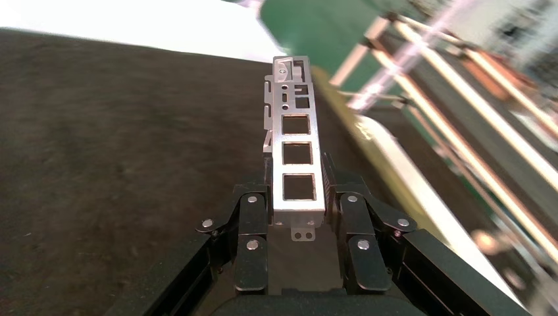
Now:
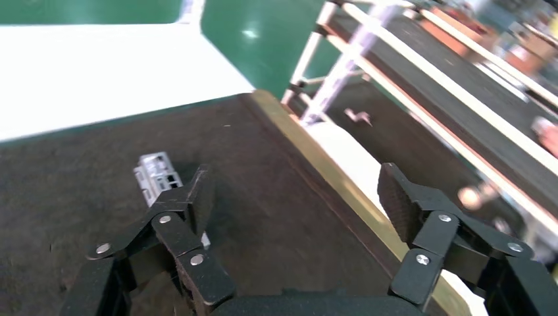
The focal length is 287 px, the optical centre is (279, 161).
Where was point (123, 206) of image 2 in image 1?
[179, 123]
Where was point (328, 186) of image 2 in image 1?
[370, 169]
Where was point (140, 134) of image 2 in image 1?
[203, 69]
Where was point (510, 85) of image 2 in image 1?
[544, 139]
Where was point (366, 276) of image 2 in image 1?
hidden
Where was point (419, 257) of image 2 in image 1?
on the gripper
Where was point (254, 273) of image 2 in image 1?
hidden
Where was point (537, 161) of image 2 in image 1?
out of view
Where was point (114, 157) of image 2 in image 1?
[177, 79]
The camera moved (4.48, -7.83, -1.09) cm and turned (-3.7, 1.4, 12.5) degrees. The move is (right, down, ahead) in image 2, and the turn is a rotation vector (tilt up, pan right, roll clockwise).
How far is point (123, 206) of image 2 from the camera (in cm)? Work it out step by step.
Same point in image 1: (179, 123)
Lens distortion: small
Corrected for the turn = (179, 123) rotated by (3.7, -1.4, -12.5) degrees = (162, 127)
Parallax in y = 127 - 206 = -79 px
Pixels from centre = 127 - 161 = -34 px
Depth = (focal length × move down - pixels from centre × move ahead) / parallax = (287 × (-7.83) - (-34) × (-1.09)) / (-79) = (-2247.21 - 37.06) / (-79) = -2284.27 / (-79) = 28.9 cm
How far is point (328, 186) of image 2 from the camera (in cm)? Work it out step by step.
Same point in image 1: (370, 169)
Lens distortion: small
Corrected for the turn = (370, 169) rotated by (3.7, -1.4, -12.5) degrees = (360, 132)
Parallax in y = 132 - 186 = -54 px
Pixels from centre = 132 - 161 = -29 px
Depth = (focal length × move down - pixels from centre × move ahead) / parallax = (287 × (-7.83) - (-29) × (-1.09)) / (-54) = (-2247.21 - 31.61) / (-54) = -2278.82 / (-54) = 42.2 cm
